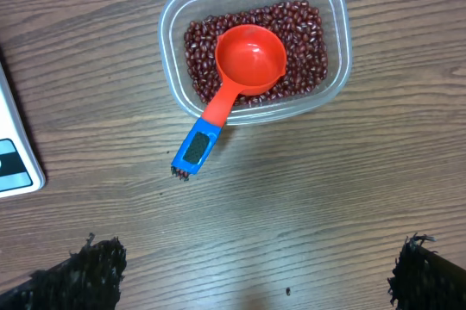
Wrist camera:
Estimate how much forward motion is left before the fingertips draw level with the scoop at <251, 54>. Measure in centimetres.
21.6 centimetres.
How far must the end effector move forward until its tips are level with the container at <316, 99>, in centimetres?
17.1 centimetres.
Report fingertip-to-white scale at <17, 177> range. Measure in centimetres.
33.8 centimetres.
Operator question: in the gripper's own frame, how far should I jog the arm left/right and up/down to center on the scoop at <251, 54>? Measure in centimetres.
Left 1.3 centimetres; up 4.6 centimetres.
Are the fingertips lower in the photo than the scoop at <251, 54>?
Yes.
